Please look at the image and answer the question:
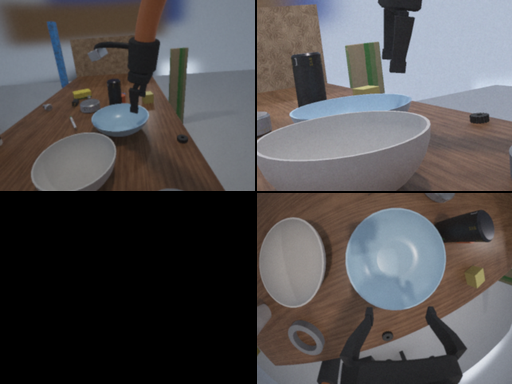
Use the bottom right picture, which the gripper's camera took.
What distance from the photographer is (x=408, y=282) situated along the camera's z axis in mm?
247

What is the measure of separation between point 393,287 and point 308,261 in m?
0.20

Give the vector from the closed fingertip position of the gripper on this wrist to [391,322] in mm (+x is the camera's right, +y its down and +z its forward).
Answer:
(-4, 52, 125)

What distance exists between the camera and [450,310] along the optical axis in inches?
12.00

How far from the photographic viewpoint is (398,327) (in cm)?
29.0

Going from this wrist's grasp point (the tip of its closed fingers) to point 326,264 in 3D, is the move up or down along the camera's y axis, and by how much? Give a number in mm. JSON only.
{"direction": "up", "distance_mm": 86}

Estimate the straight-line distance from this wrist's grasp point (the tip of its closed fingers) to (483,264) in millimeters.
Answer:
350

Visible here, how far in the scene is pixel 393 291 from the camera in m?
0.24

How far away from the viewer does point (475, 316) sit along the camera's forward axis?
1.67m

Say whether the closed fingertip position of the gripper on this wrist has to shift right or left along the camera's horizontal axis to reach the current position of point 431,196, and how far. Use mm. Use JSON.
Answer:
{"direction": "right", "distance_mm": 82}

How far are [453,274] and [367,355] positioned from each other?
5.486 ft

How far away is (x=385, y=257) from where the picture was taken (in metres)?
0.23

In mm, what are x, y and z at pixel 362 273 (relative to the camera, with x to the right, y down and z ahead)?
(-41, -29, 217)

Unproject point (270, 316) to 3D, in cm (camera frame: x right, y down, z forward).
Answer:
(-34.5, 8.4, 22.2)

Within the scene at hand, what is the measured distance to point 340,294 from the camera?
9.51 inches

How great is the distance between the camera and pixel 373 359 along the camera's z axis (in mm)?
1515

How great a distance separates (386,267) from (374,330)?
0.531 feet

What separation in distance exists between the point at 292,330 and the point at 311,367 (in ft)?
7.02

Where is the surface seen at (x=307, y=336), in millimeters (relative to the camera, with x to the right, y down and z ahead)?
(-221, 135, 261)

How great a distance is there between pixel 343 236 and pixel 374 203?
0.307 ft

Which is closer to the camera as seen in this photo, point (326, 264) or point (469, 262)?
point (326, 264)

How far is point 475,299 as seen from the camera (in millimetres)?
1534

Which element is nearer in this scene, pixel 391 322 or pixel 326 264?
pixel 326 264

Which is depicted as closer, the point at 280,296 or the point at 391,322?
the point at 280,296

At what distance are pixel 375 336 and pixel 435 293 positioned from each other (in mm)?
194
